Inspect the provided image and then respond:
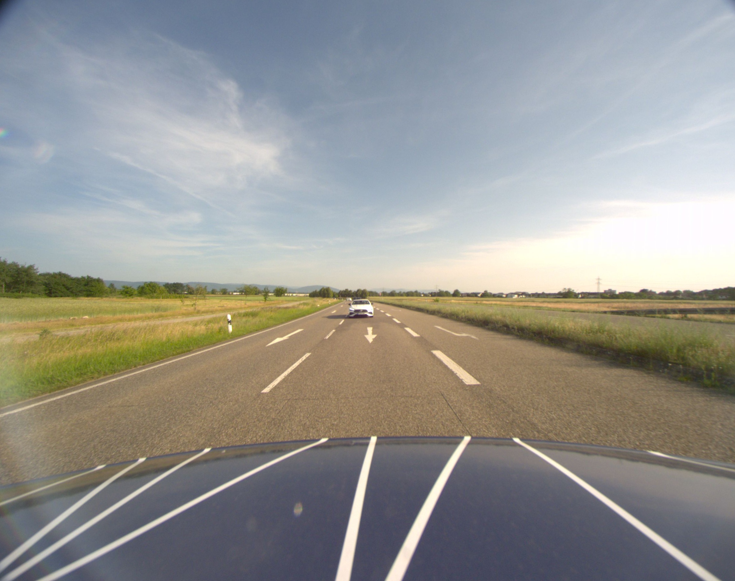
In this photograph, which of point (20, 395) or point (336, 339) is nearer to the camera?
point (20, 395)

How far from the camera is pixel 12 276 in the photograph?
8182 centimetres

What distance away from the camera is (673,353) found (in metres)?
5.17

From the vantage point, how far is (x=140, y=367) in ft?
23.9

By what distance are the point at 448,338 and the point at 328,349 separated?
4572 mm

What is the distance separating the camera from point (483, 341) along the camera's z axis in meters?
9.47

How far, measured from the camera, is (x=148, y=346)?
1035cm

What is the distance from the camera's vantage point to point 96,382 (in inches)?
237

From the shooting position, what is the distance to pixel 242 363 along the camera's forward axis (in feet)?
24.4

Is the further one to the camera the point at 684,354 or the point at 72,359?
the point at 72,359

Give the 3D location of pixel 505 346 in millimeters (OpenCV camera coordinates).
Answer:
(4382, 1761, 8596)

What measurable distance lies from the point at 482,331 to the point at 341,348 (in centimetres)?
648

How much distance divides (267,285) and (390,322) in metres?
58.8

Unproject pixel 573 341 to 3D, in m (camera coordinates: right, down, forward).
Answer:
(5.83, 1.45, 7.66)

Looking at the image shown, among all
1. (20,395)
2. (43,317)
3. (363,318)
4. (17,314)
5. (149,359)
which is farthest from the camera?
(43,317)

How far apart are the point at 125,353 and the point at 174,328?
6178mm

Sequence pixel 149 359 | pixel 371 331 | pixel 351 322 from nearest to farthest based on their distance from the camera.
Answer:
pixel 149 359
pixel 371 331
pixel 351 322

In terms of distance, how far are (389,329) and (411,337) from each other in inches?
113

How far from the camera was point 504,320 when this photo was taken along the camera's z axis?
486 inches

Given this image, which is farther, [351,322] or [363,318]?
[363,318]

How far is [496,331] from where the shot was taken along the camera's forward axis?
37.5 feet

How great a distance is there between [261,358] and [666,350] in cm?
937

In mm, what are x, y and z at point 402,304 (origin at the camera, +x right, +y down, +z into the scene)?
(4901, 2064, 38769)
